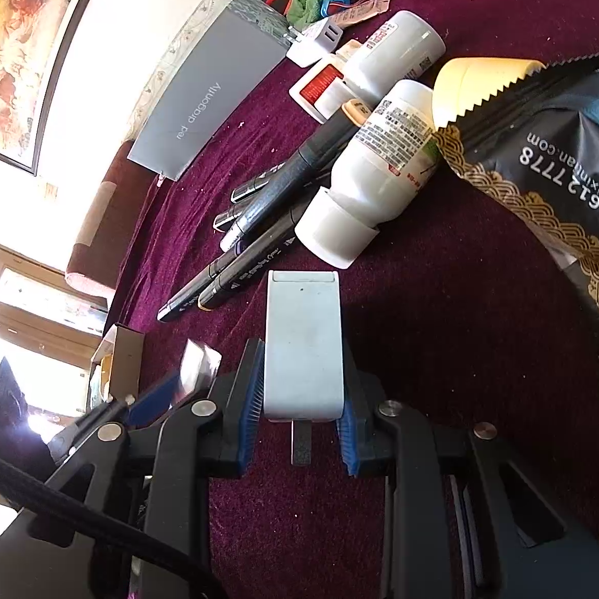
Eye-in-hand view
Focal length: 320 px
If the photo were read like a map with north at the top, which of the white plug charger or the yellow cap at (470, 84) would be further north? The yellow cap
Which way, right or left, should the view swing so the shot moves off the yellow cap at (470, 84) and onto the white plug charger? Left
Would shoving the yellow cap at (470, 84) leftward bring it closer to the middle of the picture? Yes
